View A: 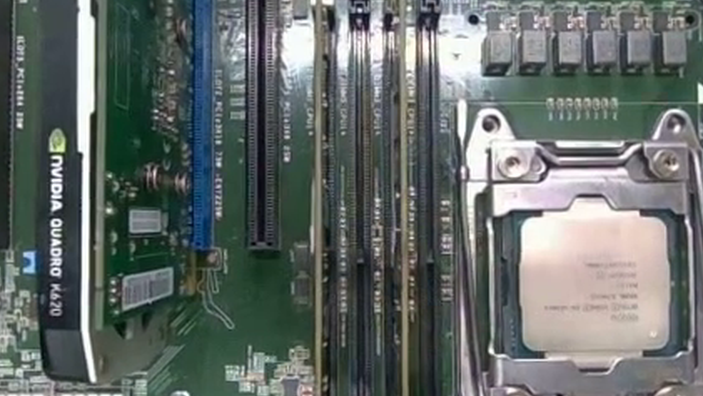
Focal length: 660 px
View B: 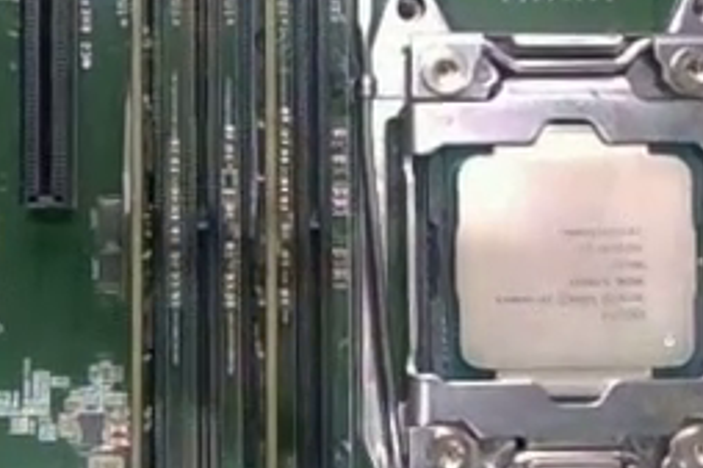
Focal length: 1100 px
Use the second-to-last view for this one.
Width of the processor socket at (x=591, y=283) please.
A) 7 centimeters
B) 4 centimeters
B

